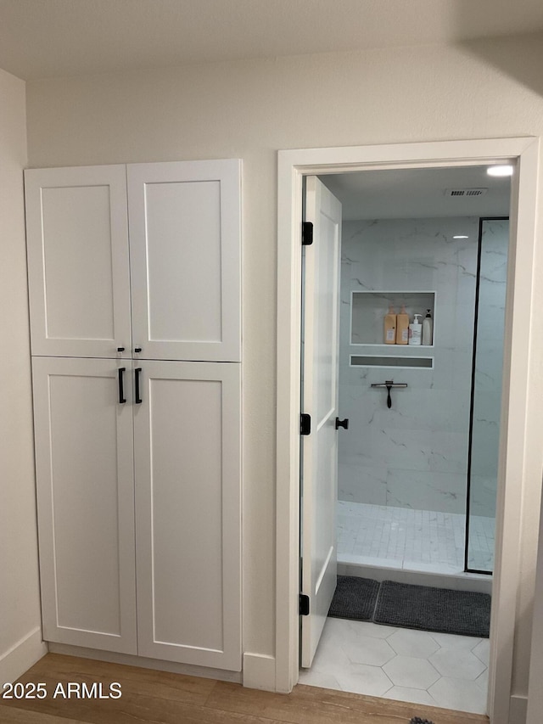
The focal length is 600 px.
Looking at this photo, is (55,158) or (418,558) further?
(418,558)

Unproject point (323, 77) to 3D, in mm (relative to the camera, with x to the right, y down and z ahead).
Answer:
(189, -1027, 2182)

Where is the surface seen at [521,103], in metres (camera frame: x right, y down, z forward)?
(0.84, -0.87, 2.04)

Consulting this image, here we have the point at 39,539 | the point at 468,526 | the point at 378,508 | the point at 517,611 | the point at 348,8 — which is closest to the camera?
the point at 348,8

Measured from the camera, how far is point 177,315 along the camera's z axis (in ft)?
7.84

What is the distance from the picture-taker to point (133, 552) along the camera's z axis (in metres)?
2.54

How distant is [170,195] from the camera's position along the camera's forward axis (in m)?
2.34

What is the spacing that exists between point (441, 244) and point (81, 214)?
2.75 m

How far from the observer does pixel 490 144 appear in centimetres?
206

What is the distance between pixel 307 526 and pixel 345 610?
861 millimetres

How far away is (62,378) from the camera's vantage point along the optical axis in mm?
2555

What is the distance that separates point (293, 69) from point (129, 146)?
0.70 m

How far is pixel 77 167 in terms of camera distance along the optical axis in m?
2.42

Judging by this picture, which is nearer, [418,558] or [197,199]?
[197,199]

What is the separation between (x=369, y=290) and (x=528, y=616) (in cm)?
276

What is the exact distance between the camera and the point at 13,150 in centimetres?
243

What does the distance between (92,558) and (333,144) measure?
196 cm

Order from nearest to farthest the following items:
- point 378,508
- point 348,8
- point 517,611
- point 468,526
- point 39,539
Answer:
point 348,8, point 517,611, point 39,539, point 468,526, point 378,508

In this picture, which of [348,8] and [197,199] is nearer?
[348,8]

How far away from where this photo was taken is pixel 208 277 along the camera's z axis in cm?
235

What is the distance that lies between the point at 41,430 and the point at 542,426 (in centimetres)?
200

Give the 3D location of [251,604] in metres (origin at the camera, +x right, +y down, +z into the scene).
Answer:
(-0.08, 0.99, 2.46)

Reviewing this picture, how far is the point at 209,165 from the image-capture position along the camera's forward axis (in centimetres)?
228
